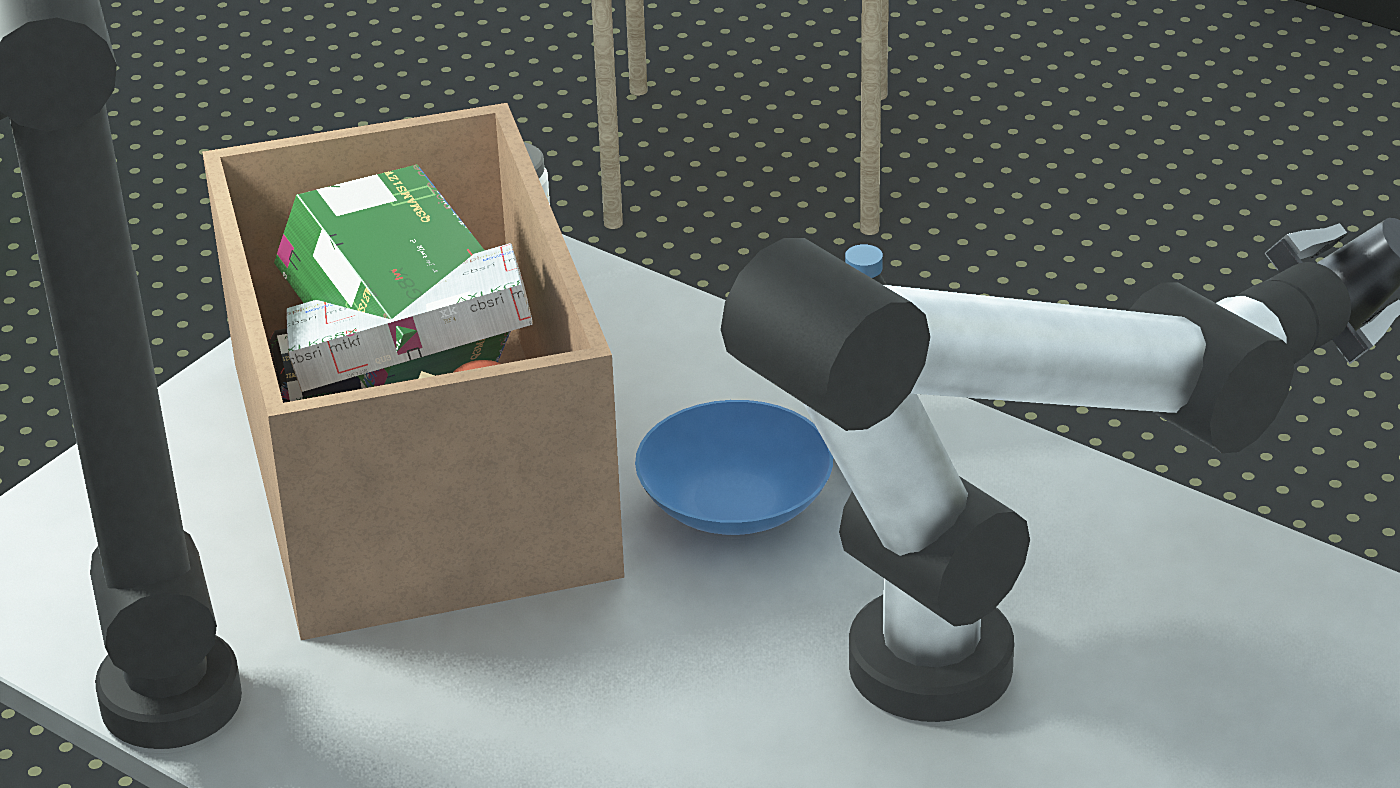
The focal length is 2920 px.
Q: Say the depth of the box seen at column 435, row 316.
A: About 7.4 feet
Q: Range to point column 519, row 337?
A: About 8.5 feet
Q: closer to camera: point column 111, row 4 or point column 1042, row 504?
A: Point column 1042, row 504
Q: Range to the bowl seen at column 733, row 465?
A: About 8.0 feet
Q: Report the depth value at point column 1152, row 359.
A: About 6.9 feet
Q: how far is the box seen at column 435, row 316 from the bowl seen at column 733, row 465 in real life
A: About 1.0 feet
